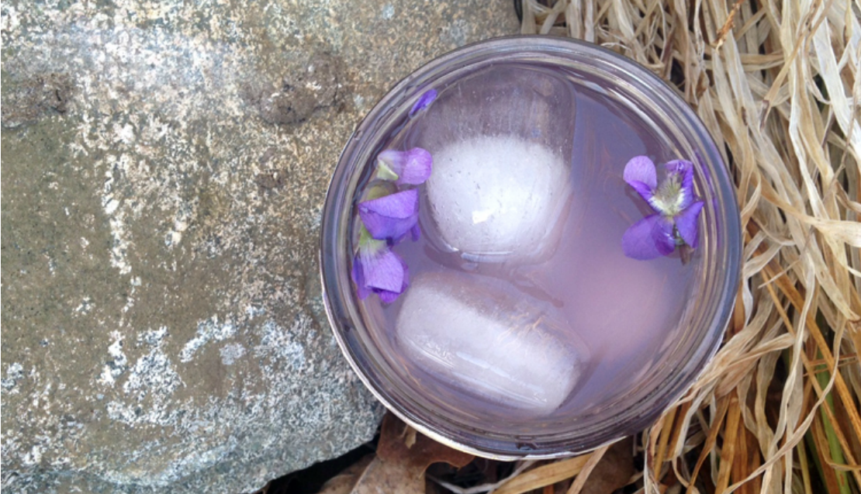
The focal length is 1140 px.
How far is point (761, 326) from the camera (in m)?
0.259
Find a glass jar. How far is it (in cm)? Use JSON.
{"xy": [672, 353], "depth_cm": 23.0}
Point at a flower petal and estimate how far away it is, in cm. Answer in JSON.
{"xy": [390, 214], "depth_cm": 22.3}
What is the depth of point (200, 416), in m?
0.235
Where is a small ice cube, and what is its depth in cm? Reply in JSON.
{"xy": [489, 342], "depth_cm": 22.7}
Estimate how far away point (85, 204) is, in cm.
22.4
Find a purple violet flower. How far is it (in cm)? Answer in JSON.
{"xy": [665, 208], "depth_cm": 22.7}
